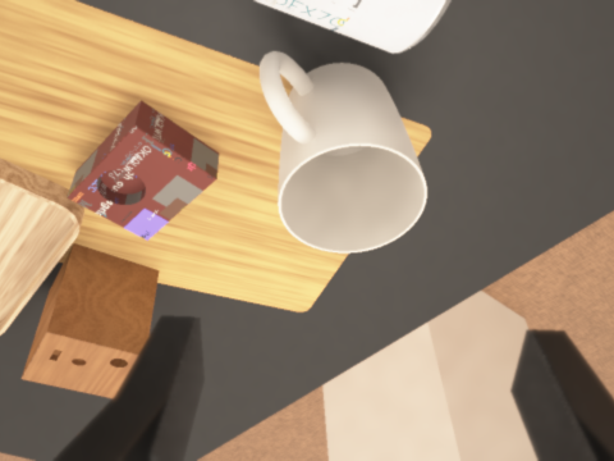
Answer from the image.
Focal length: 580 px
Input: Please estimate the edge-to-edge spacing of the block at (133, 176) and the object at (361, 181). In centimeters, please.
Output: ~4.7 centimetres.
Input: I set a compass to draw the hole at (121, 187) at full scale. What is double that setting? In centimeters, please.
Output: ~2.9 centimetres.
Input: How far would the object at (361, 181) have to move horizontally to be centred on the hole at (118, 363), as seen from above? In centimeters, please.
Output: ~21.6 centimetres.
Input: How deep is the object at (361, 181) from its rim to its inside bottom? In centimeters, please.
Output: ~7.8 centimetres.
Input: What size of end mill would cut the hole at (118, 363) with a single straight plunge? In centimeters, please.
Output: ~1.2 centimetres.
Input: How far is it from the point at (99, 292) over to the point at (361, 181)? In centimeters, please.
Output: ~20.3 centimetres.
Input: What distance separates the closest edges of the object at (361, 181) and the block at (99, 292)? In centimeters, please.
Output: ~16.0 centimetres.
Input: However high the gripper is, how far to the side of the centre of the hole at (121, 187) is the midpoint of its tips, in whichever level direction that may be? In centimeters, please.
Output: ~18.3 centimetres.
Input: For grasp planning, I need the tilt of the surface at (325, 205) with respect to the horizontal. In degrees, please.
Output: ~86°.
